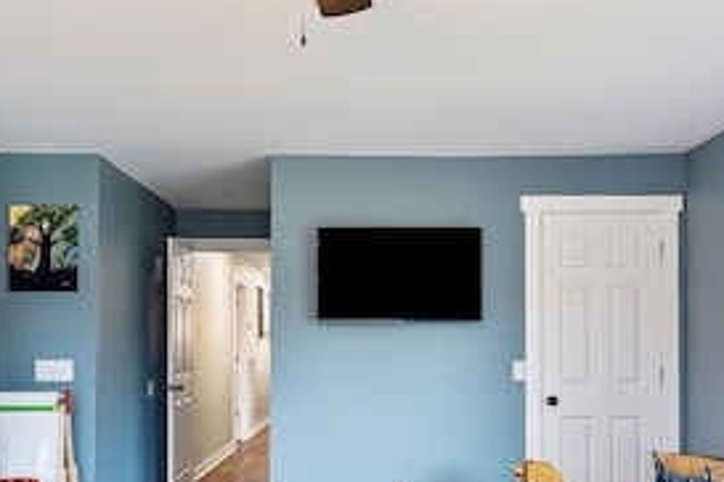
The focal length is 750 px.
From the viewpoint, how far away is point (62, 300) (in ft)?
14.2

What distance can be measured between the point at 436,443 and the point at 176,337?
2.35 meters

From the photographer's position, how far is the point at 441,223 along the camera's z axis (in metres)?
4.35

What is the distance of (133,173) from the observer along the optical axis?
4.92m

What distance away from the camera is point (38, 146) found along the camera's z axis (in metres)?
4.29

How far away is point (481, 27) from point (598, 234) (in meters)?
1.98

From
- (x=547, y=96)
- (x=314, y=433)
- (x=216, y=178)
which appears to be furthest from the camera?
(x=216, y=178)

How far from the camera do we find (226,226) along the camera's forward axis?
243 inches

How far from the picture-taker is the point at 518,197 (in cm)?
436

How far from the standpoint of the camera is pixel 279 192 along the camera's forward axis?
14.4 ft

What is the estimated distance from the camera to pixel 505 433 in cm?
417

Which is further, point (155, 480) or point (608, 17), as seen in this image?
point (155, 480)

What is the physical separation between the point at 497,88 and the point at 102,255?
249cm

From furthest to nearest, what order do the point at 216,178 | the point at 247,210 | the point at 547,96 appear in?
the point at 247,210, the point at 216,178, the point at 547,96

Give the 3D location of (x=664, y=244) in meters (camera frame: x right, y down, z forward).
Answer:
(1.73, 0.04, 4.29)

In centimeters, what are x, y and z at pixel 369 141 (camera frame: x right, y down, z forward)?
(5, -51, 415)

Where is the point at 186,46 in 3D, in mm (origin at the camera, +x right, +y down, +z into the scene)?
(-639, -695, 2889)

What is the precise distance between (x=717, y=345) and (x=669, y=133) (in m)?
1.14

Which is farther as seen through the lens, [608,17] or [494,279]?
[494,279]

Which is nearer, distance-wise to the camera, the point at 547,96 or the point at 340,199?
the point at 547,96

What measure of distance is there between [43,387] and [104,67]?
2.09 m

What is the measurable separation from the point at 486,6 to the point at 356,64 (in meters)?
0.66

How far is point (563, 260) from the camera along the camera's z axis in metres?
4.30
